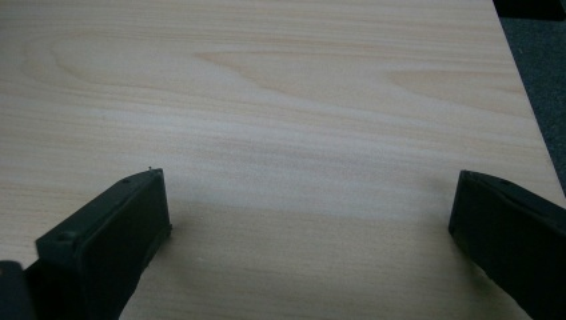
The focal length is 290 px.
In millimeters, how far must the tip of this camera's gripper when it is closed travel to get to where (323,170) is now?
8

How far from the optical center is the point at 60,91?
4.94 inches

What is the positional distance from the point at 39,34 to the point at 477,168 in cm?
20.6

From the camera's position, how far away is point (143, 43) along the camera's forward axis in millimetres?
137

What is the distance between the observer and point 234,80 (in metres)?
0.126

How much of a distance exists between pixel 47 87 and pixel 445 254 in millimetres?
172

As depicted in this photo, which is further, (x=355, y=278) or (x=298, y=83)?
(x=298, y=83)

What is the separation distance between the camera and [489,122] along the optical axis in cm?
11.8

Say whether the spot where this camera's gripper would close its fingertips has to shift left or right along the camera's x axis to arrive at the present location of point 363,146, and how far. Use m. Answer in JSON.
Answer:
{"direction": "right", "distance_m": 0.023}

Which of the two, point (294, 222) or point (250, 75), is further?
point (250, 75)

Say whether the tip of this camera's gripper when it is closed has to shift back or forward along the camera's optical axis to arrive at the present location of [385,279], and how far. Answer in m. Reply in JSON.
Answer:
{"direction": "back", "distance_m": 0.021}

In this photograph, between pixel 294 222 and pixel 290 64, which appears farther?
pixel 290 64

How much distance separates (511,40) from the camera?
3.406 feet

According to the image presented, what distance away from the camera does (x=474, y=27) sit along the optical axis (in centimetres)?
14.2

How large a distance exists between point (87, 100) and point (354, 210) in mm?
119

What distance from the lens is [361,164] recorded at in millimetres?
110

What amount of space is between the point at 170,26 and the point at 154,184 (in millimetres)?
102

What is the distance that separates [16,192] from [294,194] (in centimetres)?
10.1

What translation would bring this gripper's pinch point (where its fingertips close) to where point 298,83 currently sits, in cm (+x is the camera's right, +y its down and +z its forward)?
(-0.2, -4.0, 1.4)

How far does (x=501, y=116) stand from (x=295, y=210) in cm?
9.4

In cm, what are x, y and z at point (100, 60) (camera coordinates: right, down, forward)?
(-8.4, -4.6, 13.3)

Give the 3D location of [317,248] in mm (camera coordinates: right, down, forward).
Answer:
(11, 30, 96)

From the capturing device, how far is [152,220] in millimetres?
74

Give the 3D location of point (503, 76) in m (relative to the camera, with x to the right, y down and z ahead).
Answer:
(0.099, -0.037, 0.128)

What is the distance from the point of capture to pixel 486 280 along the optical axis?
8.1 centimetres
